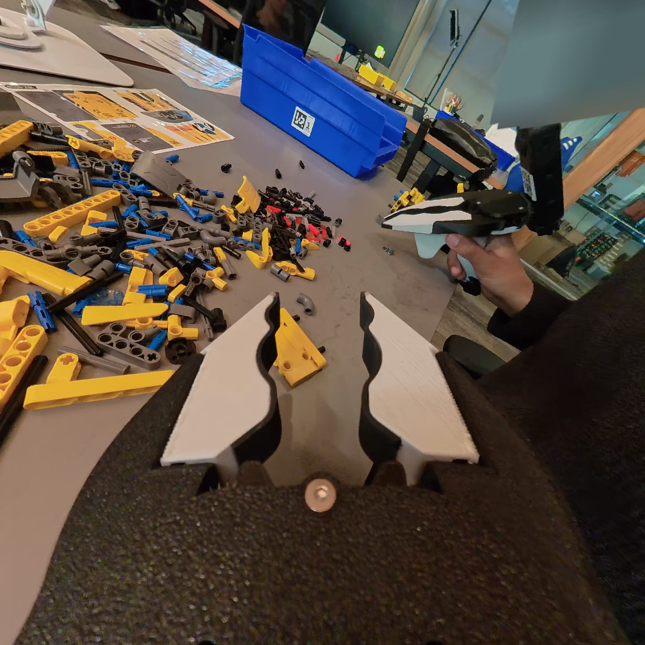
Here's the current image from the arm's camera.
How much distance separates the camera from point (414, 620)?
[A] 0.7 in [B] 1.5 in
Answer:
B
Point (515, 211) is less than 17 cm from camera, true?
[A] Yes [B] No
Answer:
B
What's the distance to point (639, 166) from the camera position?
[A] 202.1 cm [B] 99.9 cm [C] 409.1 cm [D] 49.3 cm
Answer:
C
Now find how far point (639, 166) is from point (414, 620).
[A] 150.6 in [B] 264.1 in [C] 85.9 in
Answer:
B
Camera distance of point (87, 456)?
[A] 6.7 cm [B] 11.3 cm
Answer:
B
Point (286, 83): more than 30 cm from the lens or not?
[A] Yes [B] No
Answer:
A
